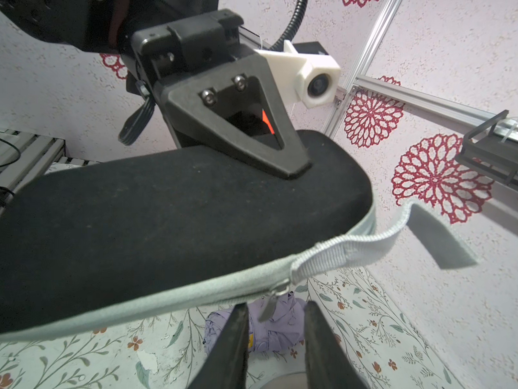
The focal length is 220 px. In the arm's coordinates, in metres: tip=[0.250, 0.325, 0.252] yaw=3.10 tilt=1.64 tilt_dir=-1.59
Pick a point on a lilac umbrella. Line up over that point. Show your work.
Lilac umbrella: pixel (285, 336)
Going straight down, the gripper lands at: (277, 314)
Gap right in the image ≈ 0.089 m
Gap up in the image ≈ 0.143 m (measured parallel to the ground, though from here the point appears below the landing spot)
Image right, in the arm's axes = (cos(yaw), sin(yaw)) = (cos(3.10), sin(3.10)) = (-0.999, 0.042)
Image up, in the arm's axes = (-sin(yaw), cos(yaw)) = (-0.042, -0.999)
Move = gap right · image right + gap up · image up = 0.089 · (-0.999, 0.042) + 0.143 · (-0.042, -0.999) = (-0.095, -0.139) m
Target = tip + move = (0.250, 0.325) + (-0.095, -0.139) = (0.155, 0.186) m
Length of the move = √((-0.095)² + (-0.139)²) = 0.168 m
Lined up to begin with (within 0.02 m)? 0.168 ≥ 0.02, so no
